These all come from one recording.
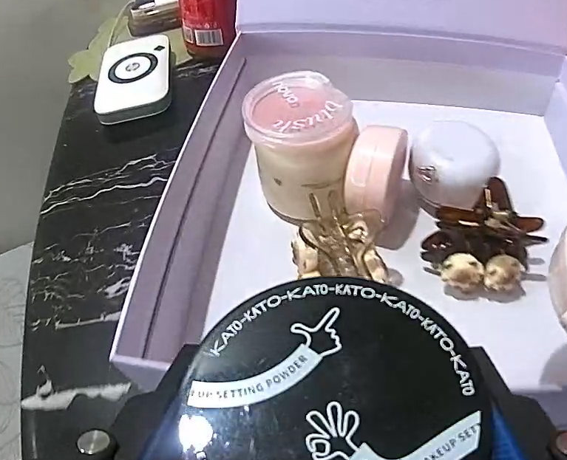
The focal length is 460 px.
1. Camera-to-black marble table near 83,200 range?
10.9 inches.
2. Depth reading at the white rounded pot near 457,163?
8.4 inches.
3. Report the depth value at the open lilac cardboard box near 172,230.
7.8 inches.
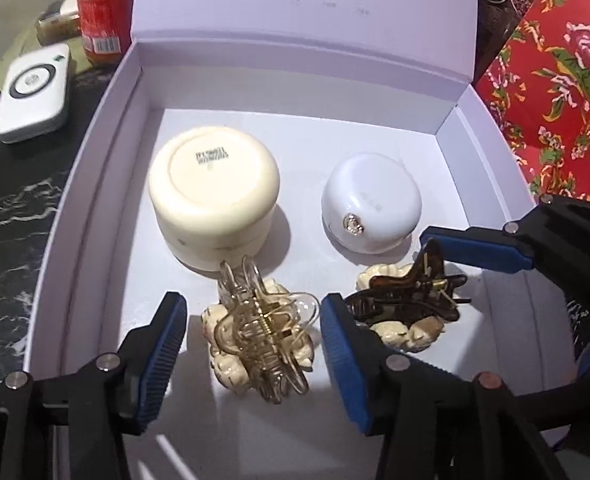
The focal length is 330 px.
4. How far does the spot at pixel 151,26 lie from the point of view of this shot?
5.5 inches.
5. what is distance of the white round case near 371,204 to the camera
5.6 inches.
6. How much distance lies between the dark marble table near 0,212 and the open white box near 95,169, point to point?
3.9 inches.
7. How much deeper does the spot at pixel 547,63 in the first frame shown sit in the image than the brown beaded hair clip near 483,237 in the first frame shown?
2.2 inches.
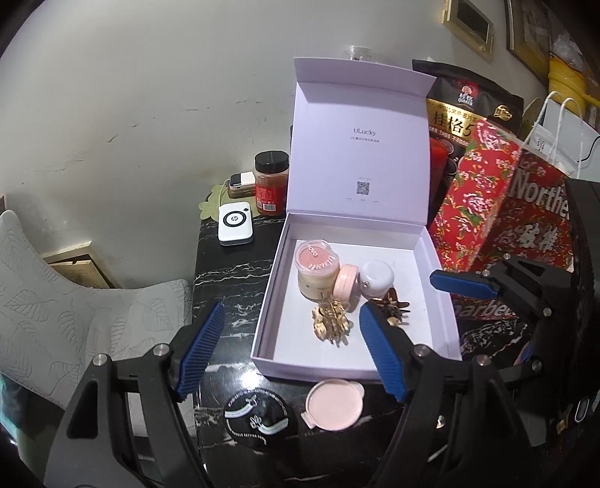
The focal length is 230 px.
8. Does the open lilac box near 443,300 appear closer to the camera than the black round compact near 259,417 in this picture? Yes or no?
No.
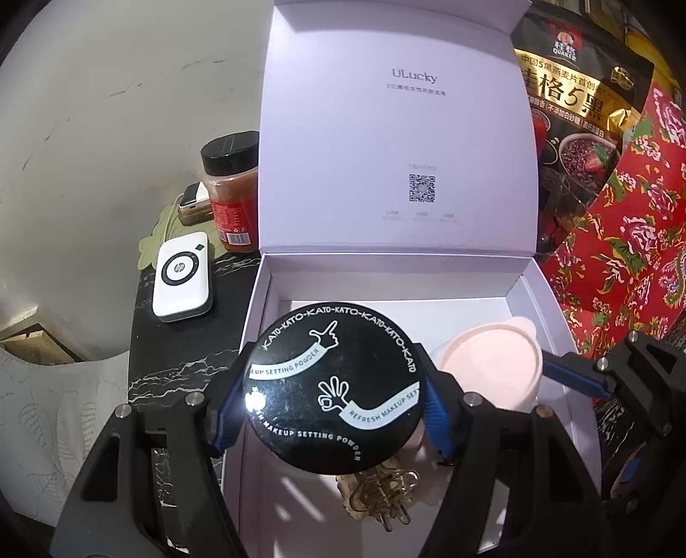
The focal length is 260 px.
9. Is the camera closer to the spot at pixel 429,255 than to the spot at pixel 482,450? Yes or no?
No.
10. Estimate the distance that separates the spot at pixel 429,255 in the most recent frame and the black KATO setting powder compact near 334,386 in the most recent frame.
5.0 inches.
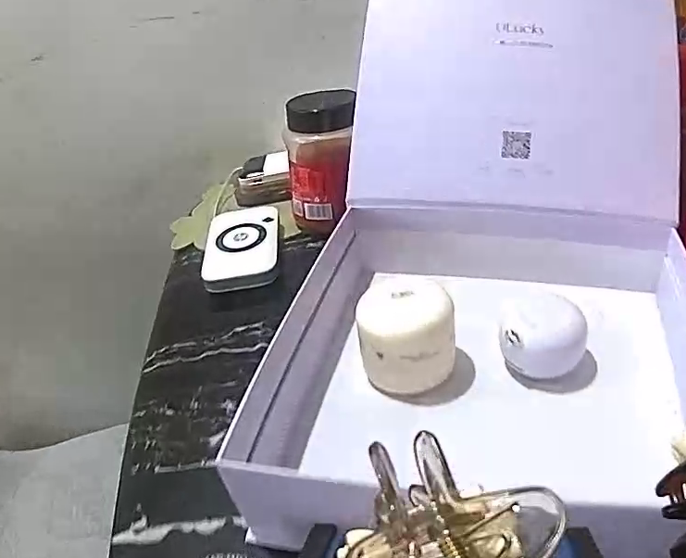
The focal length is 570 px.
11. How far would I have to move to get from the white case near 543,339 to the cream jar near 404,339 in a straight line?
2.9 inches.
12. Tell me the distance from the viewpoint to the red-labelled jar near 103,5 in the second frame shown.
6.1 inches.
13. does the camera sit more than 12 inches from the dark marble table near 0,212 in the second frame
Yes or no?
No.
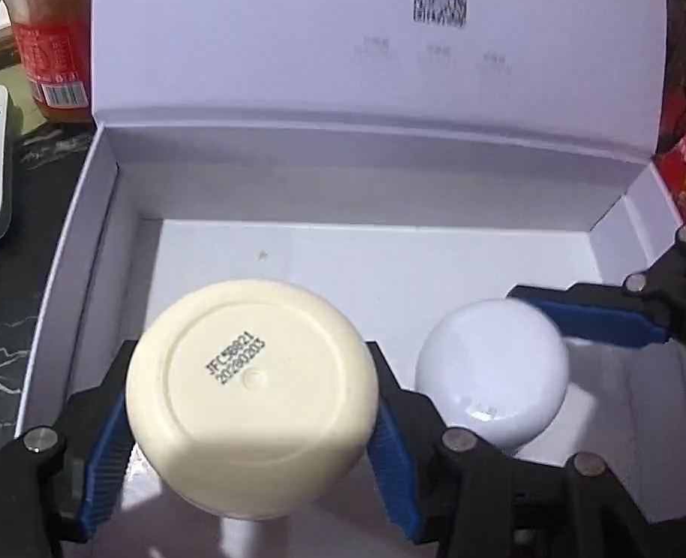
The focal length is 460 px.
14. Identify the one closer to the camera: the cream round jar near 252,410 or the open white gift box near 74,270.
The cream round jar.
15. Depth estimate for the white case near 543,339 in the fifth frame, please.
11.2 inches.
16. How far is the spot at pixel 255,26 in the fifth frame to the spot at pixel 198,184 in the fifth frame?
6.9 inches.
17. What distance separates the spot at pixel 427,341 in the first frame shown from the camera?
3.7 inches.
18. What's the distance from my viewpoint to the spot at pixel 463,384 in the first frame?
3.4 inches.
